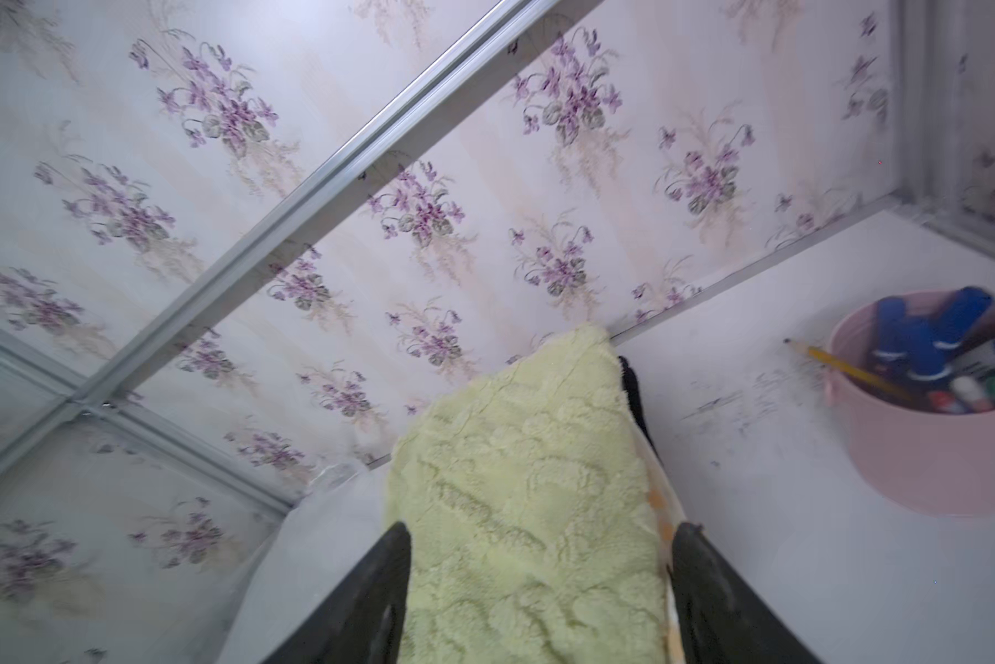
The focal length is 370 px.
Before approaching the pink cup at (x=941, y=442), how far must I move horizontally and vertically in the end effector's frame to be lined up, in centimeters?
Right: 23.2 centimeters and down: 6.0 centimeters.
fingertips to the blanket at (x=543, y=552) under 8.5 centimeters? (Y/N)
N.
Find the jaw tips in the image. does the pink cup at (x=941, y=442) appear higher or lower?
Higher.
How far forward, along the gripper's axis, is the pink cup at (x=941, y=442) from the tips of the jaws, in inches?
Approx. 4.0 inches.
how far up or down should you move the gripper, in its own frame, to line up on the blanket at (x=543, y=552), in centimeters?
Down: 15.4 centimeters.
